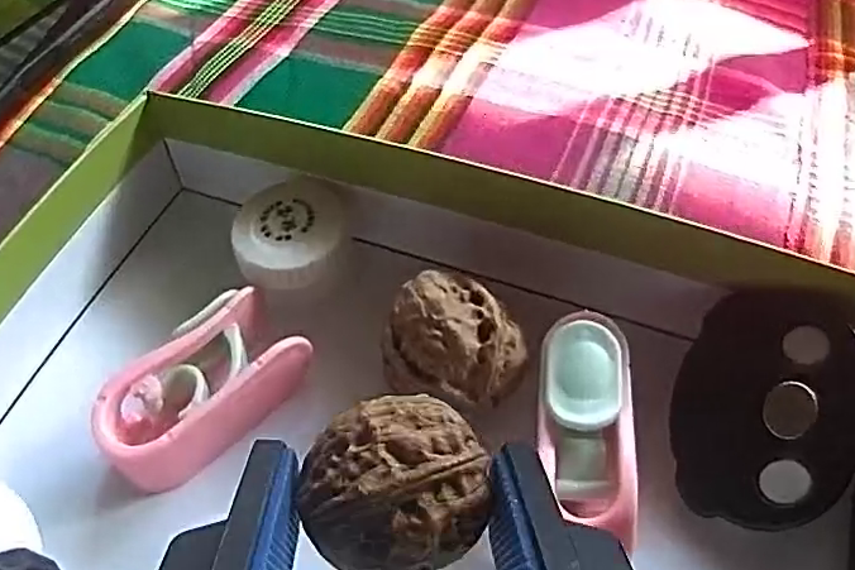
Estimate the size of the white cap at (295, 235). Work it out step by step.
Physical size ≈ 2.6 cm
Edges: (232, 235), (347, 235)
Size in the image = 347 − 232 = 115 px
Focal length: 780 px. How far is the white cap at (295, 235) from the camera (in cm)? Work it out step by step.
Distance from the camera = focal length × physical size ÷ size in the image = 780 × 2.6 ÷ 115 = 17.6 cm
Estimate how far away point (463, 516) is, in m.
0.11
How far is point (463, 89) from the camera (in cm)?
22.6
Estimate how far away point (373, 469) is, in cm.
10.9
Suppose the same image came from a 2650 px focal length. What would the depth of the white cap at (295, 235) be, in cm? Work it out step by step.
Distance from the camera = focal length × physical size ÷ size in the image = 2650 × 2.6 ÷ 115 = 59.9 cm
